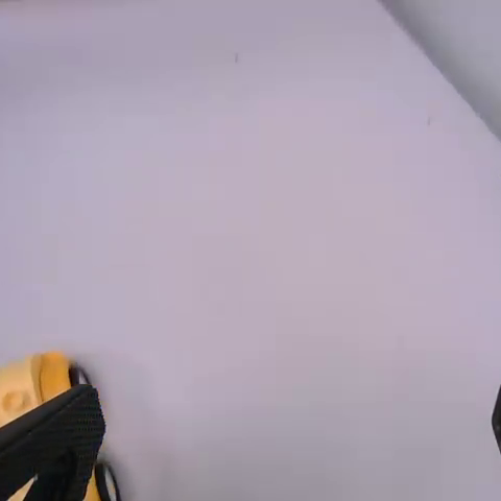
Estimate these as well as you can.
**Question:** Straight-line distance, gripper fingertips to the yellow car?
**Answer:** 15.1 cm

